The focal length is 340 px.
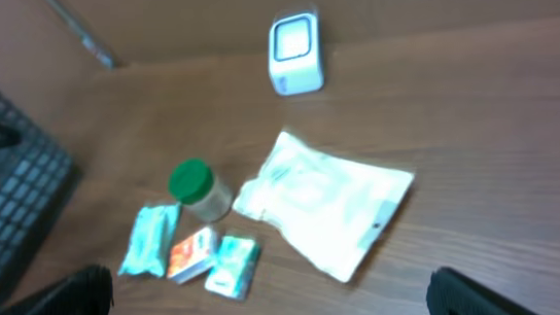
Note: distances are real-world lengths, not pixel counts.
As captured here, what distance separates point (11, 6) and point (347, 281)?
1049 millimetres

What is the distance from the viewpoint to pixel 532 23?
519 millimetres

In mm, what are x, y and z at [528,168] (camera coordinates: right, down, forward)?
(291, 13, 395)

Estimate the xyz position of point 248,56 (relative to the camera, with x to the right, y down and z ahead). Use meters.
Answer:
(-0.072, -0.231, 0.762)

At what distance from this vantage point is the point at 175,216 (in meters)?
0.540

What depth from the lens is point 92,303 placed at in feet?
0.274

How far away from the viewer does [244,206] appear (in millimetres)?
498

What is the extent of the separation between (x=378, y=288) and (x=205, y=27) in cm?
65.9

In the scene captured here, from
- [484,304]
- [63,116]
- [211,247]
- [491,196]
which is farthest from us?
[63,116]

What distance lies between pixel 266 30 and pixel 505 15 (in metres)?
0.431

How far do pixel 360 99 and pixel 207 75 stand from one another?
0.386m

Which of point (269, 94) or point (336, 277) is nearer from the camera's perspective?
point (336, 277)

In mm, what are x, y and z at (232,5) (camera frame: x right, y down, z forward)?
(-100, -316, 693)

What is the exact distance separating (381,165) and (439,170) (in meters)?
0.073

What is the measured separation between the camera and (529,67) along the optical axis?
0.476 metres

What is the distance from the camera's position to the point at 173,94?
2.579ft

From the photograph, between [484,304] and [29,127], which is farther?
[29,127]

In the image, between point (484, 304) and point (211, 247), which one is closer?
point (484, 304)

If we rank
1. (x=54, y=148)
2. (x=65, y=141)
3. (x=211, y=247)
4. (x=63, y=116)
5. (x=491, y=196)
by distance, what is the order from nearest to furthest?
1. (x=491, y=196)
2. (x=211, y=247)
3. (x=54, y=148)
4. (x=65, y=141)
5. (x=63, y=116)

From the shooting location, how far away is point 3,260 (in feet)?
1.886

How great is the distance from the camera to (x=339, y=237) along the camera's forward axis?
15.89 inches

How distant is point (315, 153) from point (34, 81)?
89.9 cm

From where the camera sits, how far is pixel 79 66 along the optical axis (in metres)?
1.024
